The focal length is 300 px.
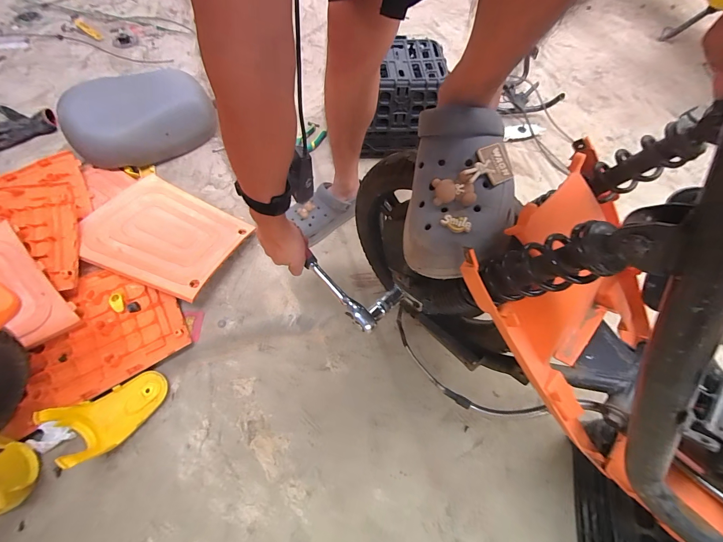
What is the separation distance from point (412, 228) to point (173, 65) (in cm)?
125.9

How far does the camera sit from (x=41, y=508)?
1.642 feet

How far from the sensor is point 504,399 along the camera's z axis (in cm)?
63.0

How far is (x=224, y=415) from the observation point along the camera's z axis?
22.92 inches

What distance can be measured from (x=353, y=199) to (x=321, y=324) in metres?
0.330

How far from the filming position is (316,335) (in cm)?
66.2

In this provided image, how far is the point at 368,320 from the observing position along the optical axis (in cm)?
46.1

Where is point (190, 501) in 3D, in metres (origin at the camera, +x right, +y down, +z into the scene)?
(-0.290, 0.390, 0.516)

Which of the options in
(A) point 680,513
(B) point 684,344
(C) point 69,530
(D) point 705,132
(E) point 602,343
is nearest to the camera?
(B) point 684,344

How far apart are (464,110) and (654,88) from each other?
53.68 inches

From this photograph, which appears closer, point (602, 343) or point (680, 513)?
point (680, 513)

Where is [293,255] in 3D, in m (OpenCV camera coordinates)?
(-0.104, -0.023, 0.465)

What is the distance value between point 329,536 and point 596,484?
452 millimetres

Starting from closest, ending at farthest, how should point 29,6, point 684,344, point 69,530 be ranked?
point 684,344 < point 69,530 < point 29,6

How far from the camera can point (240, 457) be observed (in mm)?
551

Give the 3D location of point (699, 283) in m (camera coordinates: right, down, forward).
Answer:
(0.192, 0.007, 0.173)

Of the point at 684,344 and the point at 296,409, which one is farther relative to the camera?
the point at 296,409

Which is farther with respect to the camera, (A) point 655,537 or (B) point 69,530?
(B) point 69,530

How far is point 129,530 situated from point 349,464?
0.362 metres

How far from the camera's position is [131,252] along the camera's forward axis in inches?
26.46

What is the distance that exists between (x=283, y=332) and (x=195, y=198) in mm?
433

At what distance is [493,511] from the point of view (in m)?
0.535

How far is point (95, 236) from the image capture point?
0.667 m
